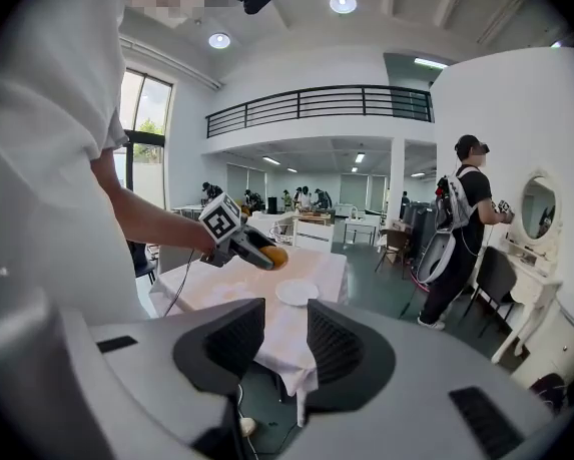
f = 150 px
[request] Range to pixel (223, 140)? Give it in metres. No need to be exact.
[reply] approx. 4.0m
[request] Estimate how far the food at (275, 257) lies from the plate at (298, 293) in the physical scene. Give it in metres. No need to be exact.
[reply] approx. 0.2m
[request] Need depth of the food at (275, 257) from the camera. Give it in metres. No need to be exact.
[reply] approx. 0.4m
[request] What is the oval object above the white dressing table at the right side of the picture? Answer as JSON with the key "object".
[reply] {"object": "mirror"}
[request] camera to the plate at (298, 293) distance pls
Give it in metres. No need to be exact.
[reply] approx. 0.5m
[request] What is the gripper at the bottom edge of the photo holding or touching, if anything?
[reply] The gripper at the bottom edge isn't holding anything; its black fingers are open and empty.
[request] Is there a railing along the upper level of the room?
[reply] Yes, a black railing runs along the upper level.
